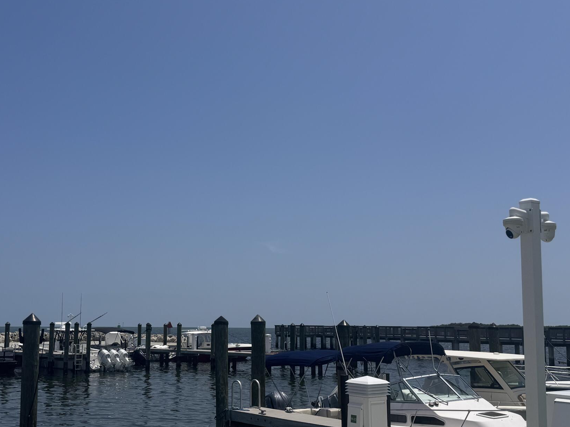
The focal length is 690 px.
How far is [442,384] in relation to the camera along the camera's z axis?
50.1 feet

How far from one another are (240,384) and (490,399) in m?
6.20

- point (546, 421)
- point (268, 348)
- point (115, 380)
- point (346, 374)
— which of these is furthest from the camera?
point (268, 348)

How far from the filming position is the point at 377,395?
24.2ft

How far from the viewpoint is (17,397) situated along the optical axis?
2988cm

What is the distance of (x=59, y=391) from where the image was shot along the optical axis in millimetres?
32899

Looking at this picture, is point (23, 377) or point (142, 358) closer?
point (23, 377)

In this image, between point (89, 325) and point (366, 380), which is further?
point (89, 325)

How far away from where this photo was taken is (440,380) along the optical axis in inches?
603

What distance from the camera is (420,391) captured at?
49.0ft

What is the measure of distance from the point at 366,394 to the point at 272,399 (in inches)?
416

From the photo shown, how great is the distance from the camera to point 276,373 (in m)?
48.6

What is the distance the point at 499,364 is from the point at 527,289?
41.8 feet

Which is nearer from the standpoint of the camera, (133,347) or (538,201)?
(538,201)

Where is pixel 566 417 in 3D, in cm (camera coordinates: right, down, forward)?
(251, 185, 637)

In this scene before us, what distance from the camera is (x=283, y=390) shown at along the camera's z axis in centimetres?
3726

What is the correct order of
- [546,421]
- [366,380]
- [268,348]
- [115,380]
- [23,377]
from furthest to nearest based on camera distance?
[268,348]
[115,380]
[23,377]
[366,380]
[546,421]

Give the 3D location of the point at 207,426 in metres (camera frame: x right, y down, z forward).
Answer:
(-2.55, 7.02, 22.20)

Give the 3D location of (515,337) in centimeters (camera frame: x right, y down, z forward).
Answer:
(1704, 936, 5270)

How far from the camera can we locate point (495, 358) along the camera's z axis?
17.5 m

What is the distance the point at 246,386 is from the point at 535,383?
3698cm

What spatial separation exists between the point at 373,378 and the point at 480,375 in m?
11.2

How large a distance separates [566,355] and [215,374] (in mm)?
46253
